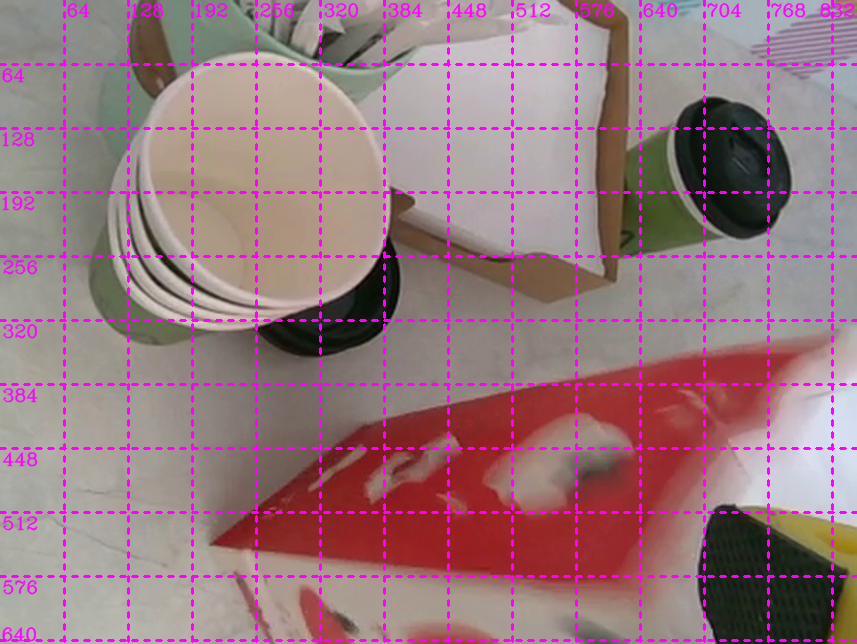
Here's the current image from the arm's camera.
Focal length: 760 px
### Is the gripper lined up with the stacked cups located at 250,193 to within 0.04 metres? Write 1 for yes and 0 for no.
0

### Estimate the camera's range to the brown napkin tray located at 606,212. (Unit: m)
0.481

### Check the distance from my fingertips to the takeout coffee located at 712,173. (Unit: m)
0.411

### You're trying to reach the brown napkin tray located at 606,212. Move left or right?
right

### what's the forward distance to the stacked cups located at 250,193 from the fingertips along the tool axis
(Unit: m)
0.239

